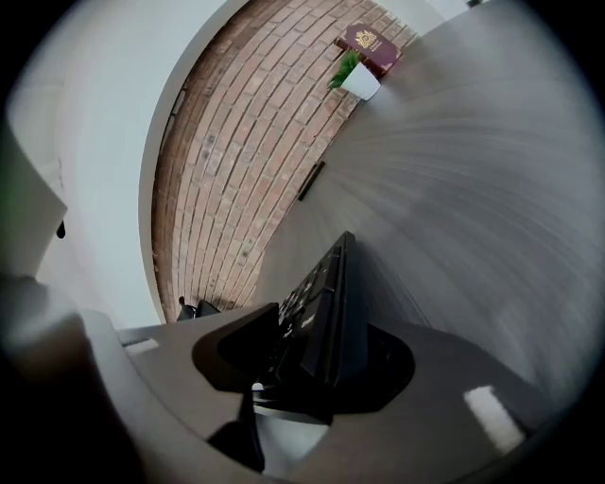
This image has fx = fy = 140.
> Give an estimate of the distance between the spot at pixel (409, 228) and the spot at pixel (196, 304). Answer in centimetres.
146.3 centimetres
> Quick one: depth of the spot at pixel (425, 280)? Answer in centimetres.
6.7 centimetres
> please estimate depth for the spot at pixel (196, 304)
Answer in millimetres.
983 millimetres
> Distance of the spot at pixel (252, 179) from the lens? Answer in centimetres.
54.8 centimetres
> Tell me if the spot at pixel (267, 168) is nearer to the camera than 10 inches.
no
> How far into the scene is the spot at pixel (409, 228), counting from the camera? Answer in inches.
3.6 inches
